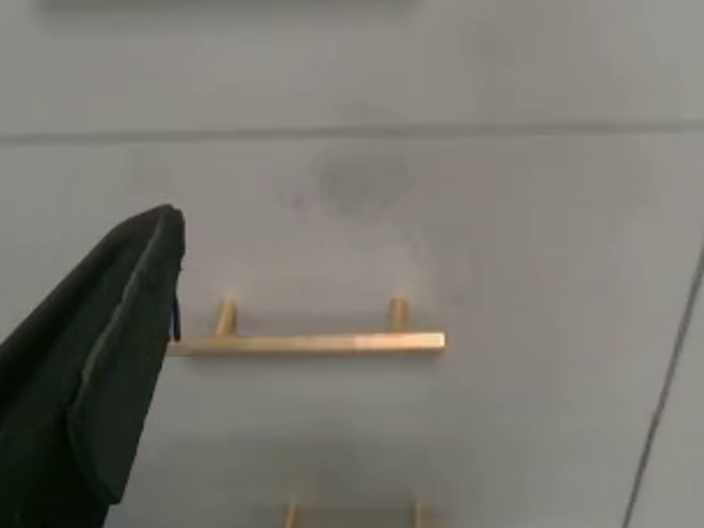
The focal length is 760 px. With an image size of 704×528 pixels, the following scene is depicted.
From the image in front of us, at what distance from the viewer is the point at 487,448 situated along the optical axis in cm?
55.3

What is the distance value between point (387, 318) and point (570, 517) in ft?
1.01

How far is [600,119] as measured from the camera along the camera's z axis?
1.132 ft

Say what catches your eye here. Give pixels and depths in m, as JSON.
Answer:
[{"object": "drawers", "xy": [309, 209], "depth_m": 0.390}]

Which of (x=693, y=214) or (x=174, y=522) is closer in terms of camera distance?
(x=693, y=214)

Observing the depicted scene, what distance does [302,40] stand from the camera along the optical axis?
32.2 centimetres

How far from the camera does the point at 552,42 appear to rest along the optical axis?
1.041 ft

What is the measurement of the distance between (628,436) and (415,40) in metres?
0.37

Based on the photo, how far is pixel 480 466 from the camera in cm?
56.9

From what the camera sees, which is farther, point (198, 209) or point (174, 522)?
point (174, 522)

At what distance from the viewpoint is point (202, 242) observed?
0.41m

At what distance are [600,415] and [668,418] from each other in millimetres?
50

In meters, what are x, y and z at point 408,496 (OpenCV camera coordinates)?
(0.045, 0.184, 0.598)

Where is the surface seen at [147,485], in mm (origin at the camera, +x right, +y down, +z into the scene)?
(-157, 171, 602)

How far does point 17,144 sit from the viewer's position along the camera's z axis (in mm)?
365

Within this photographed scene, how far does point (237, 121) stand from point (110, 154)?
6.5cm

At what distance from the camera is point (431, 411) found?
51.6 centimetres
